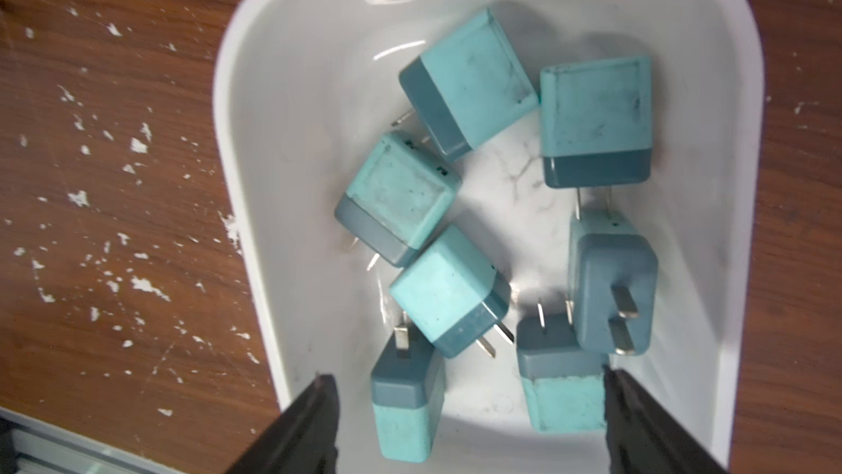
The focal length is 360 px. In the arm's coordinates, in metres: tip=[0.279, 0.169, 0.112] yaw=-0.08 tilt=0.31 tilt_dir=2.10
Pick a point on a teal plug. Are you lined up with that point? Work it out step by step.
Teal plug: at (451, 290)
Spot straight below the gripper: (481, 276)
Offset right in the image ≈ -0.013 m
Offset up in the image ≈ -0.006 m
Image right, in the arm's axes = (cos(yaw), sin(yaw)) = (cos(-0.08), sin(-0.08)) = (0.997, -0.080)
Image up, in the arm's axes = (-sin(yaw), cos(yaw)) = (0.080, 0.997)
Move = offset right · image right + offset up · image up = -0.013 · (0.997, -0.080) + (-0.006) · (0.080, 0.997) = (-0.013, -0.005) m
New position = tip + move = (0.279, 0.169) + (-0.013, -0.005) = (0.266, 0.164) m
Distance to move = √((-0.013)² + (-0.005)²) = 0.014 m
Lined up (within 0.02 m)? 0.014 < 0.02, so yes
